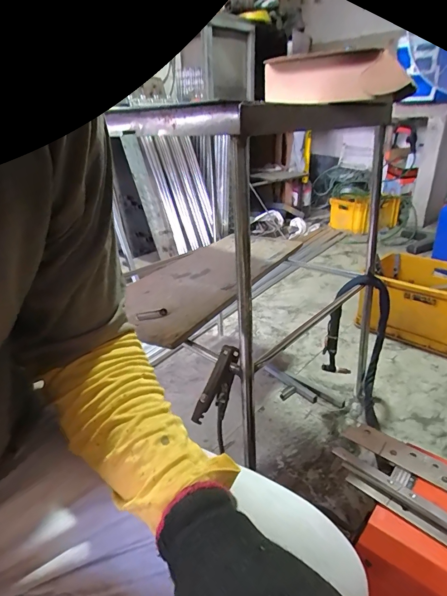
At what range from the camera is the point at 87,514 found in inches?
11.68

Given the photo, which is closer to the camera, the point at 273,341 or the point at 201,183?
the point at 273,341

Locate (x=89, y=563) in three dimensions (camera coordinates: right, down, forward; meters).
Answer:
(-0.103, 0.204, 0.279)

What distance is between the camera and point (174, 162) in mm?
2622

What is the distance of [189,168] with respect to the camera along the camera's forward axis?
2695 millimetres

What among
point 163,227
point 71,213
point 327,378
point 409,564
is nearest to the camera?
point 71,213

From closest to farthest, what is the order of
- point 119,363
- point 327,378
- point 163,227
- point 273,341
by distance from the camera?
point 119,363 < point 327,378 < point 273,341 < point 163,227

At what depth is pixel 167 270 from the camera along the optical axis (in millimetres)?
1081

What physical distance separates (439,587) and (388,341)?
3.999 feet

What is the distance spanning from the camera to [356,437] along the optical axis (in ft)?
1.952

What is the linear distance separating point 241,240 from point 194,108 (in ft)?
0.693

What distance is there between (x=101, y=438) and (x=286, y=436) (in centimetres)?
87.3

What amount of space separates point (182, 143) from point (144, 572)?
277.5 cm

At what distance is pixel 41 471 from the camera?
329 millimetres

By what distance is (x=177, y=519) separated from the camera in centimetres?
23.5

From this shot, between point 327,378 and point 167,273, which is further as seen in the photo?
point 327,378

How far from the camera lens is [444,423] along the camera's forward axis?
43.32 inches

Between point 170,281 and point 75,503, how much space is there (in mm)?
750

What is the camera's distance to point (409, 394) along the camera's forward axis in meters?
1.208

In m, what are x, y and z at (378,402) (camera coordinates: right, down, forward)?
(0.518, 0.348, 1.208)

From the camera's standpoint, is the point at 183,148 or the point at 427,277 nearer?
the point at 427,277

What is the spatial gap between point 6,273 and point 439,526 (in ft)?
1.793

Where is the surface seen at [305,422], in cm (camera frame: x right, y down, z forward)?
(25.8, 39.3, 113.7)
